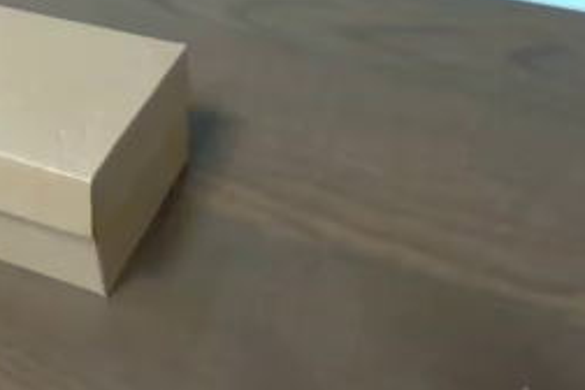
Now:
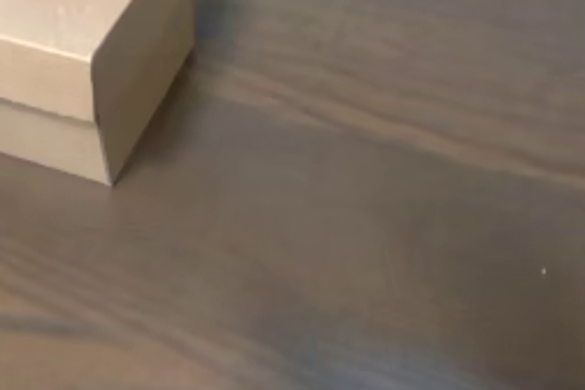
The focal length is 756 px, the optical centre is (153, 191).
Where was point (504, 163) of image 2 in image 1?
[486, 281]
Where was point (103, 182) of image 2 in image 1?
[98, 293]
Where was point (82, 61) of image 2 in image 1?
[82, 182]
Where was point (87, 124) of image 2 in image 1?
[84, 239]
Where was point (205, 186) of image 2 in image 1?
[197, 299]
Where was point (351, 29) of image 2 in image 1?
[338, 146]
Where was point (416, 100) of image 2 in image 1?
[400, 218]
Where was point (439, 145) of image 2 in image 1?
[423, 262]
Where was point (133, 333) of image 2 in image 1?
out of view
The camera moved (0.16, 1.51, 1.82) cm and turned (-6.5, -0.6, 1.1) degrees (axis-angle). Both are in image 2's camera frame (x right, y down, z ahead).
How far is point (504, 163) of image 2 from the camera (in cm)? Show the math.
Same point in image 1: (486, 281)
Lens distortion: small
Without the rotation = (486, 281) rotated by (6.5, 0.6, -1.1) degrees = (494, 189)
Parallax in y = 189 - 163 = 26 px
Pixels from centre = 189 - 191 = -2 px
Depth = (focal length * move down - pixels from centre * move ahead) / parallax = (756 * 1.51 - (-2) * 1.82) / 26 = (1141.56 - (-3.64)) / 26 = 1145.2 / 26 = 44.0 cm
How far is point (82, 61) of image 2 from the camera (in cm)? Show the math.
Same point in image 1: (82, 182)
Lens distortion: small
Without the rotation = (82, 182) rotated by (6.5, 0.6, -1.1) degrees = (88, 97)
Parallax in y = 97 - 61 = 36 px
Pixels from centre = 97 - 191 = -94 px
Depth = (focal length * move down - pixels from centre * move ahead) / parallax = (756 * 1.51 - (-94) * 1.82) / 36 = (1141.56 - (-171.08)) / 36 = 1312.64 / 36 = 36.5 cm
